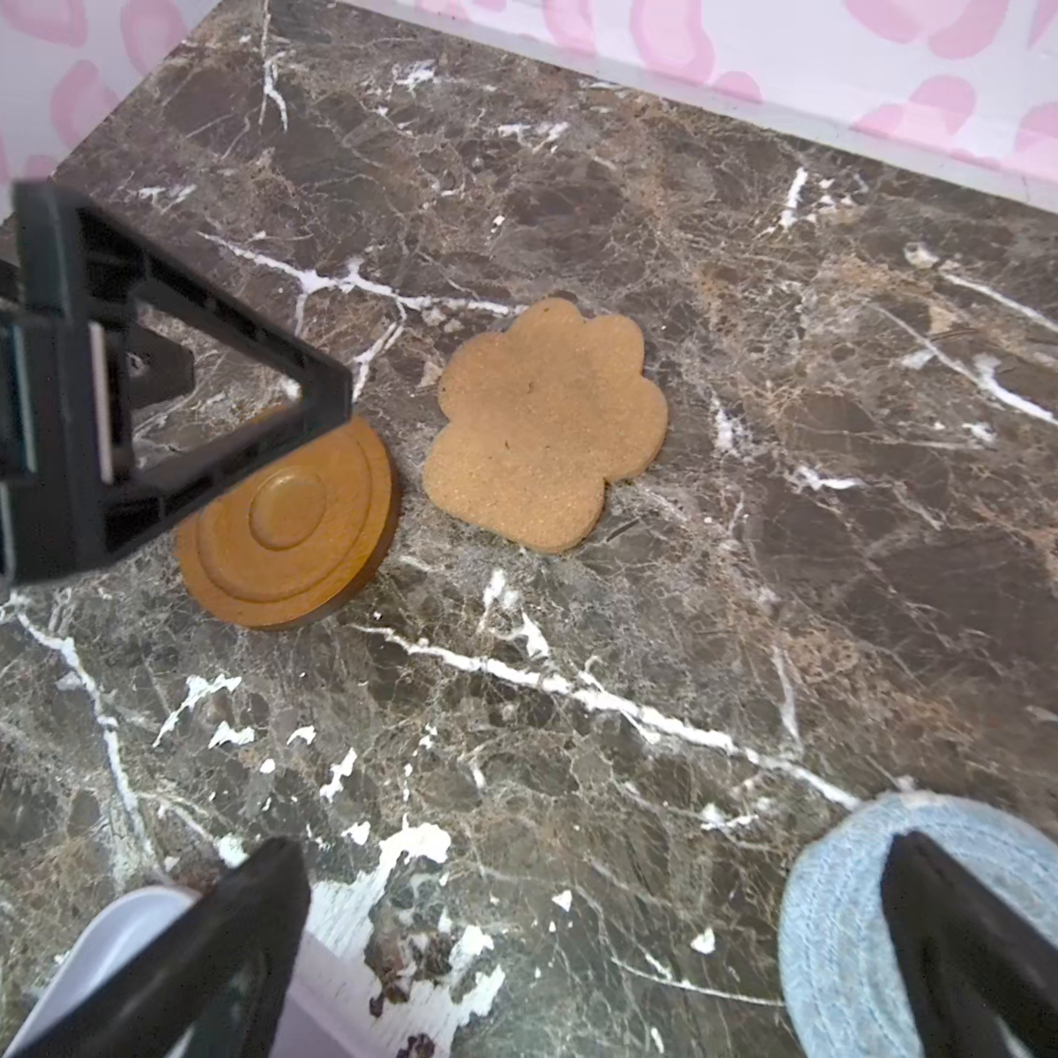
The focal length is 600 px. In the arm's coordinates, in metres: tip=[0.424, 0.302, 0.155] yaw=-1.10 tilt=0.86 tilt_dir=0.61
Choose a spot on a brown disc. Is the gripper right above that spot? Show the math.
Brown disc: at (282, 548)
Spot straight below the gripper: (645, 819)
Error right in the image ≈ -0.167 m
Error up in the image ≈ 0.109 m
Image right, in the arm's axes = (cos(yaw), sin(yaw)) = (cos(-1.10), sin(-1.10)) = (0.454, -0.891)
Image up, in the arm's axes = (-sin(yaw), cos(yaw)) = (0.891, 0.454)
Move = error right * image right + error up * image up = -0.167 * (0.454, -0.891) + 0.109 * (0.891, 0.454) = (0.021, 0.198) m
Goal = tip + move = (0.424, 0.302) + (0.021, 0.198) = (0.445, 0.500) m
Length of the move = sqrt(0.021^2 + 0.198^2) = 0.199 m
Lined up (within 0.02 m)? 0.199 >= 0.02, so no
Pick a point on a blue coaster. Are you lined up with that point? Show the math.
Blue coaster: at (846, 1001)
Spot straight below the gripper: (645, 819)
Error right in the image ≈ 0.064 m
Error up in the image ≈ -0.051 m
Image right, in the arm's axes = (cos(yaw), sin(yaw)) = (cos(-1.10), sin(-1.10)) = (0.454, -0.891)
Image up, in the arm's axes = (-sin(yaw), cos(yaw)) = (0.891, 0.454)
Move = error right * image right + error up * image up = 0.064 * (0.454, -0.891) + (-0.051) * (0.891, 0.454) = (-0.016, -0.080) m
Goal = tip + move = (0.424, 0.302) + (-0.016, -0.080) = (0.408, 0.222) m
Length of the move = sqrt((-0.016)^2 + (-0.080)^2) = 0.082 m
Lined up (within 0.02 m)? 0.082 >= 0.02, so no
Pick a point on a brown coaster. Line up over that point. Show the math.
Brown coaster: at (547, 398)
Spot straight below the gripper: (645, 819)
Error right in the image ≈ -0.040 m
Error up in the image ≈ 0.174 m
Image right, in the arm's axes = (cos(yaw), sin(yaw)) = (cos(-1.10), sin(-1.10)) = (0.454, -0.891)
Image up, in the arm's axes = (-sin(yaw), cos(yaw)) = (0.891, 0.454)
Move = error right * image right + error up * image up = -0.040 * (0.454, -0.891) + 0.174 * (0.891, 0.454) = (0.137, 0.115) m
Goal = tip + move = (0.424, 0.302) + (0.137, 0.115) = (0.561, 0.417) m
Length of the move = sqrt(0.137^2 + 0.115^2) = 0.179 m
Lined up to begin with (within 0.02 m)? 0.179 >= 0.02, so no
